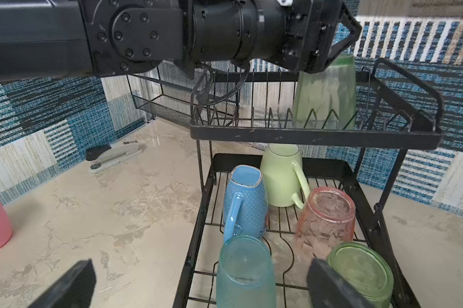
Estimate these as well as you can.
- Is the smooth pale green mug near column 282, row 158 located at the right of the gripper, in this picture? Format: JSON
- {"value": true}
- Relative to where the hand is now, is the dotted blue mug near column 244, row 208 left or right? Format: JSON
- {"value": "right"}
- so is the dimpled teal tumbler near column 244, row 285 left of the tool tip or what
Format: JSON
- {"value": false}
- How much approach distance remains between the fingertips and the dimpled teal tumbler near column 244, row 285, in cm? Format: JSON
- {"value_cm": 9.8}
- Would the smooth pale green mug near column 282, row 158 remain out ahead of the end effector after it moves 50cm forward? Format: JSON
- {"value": false}
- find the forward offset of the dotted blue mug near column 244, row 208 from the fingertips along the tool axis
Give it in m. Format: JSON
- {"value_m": 0.235}
